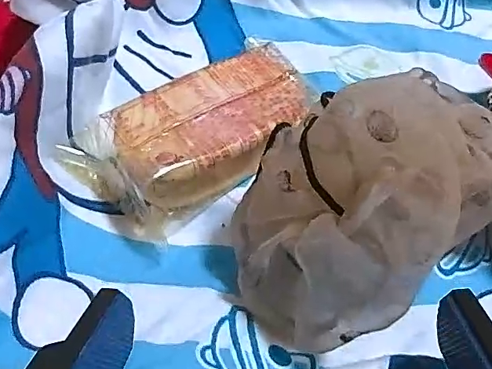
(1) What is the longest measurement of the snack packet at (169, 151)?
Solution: about 8.6 centimetres
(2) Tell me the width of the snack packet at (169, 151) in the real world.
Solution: about 4.3 centimetres
